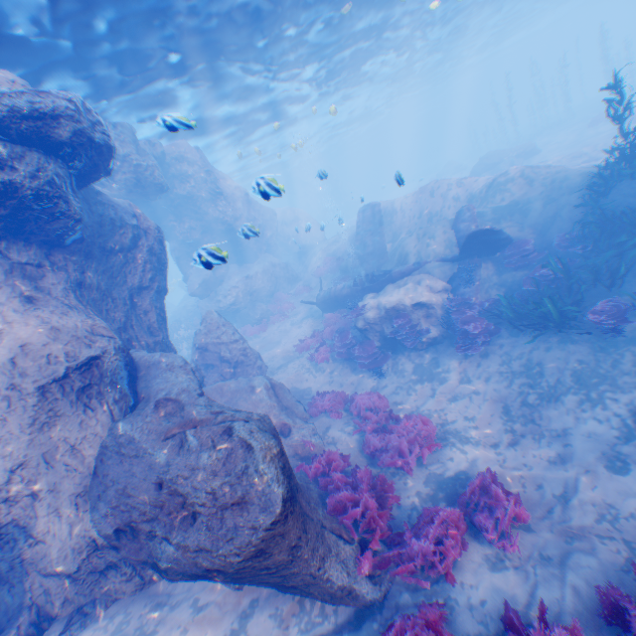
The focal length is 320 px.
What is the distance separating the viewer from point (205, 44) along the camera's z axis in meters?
12.6

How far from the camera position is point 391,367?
13.2m

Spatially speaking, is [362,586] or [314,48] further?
[314,48]

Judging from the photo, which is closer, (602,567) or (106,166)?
(602,567)

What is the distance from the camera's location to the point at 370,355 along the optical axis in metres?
13.4

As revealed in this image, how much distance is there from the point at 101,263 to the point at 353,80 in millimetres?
27644

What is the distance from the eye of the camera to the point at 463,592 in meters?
5.07

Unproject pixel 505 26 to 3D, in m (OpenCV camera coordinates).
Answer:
(22.11, -34.42, 37.53)

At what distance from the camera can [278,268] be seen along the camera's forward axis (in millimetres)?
25875

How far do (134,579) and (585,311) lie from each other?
1304cm

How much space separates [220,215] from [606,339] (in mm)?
21848

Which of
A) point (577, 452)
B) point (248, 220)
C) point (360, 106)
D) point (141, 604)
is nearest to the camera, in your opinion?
point (141, 604)

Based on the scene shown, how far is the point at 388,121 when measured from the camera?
230 feet

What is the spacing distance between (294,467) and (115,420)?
4260mm

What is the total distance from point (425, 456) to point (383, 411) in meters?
2.30

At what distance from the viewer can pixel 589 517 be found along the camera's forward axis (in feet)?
18.1

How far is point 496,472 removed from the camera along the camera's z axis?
722cm

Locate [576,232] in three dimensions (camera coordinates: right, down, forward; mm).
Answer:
(8872, -2946, 10898)

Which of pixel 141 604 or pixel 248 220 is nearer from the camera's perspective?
pixel 141 604

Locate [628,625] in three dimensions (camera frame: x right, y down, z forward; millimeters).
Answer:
(3784, 3748, 3875)

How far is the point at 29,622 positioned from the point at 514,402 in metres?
11.6

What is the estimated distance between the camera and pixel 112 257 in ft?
33.6

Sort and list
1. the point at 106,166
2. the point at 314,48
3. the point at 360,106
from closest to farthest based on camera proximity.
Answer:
the point at 106,166, the point at 314,48, the point at 360,106
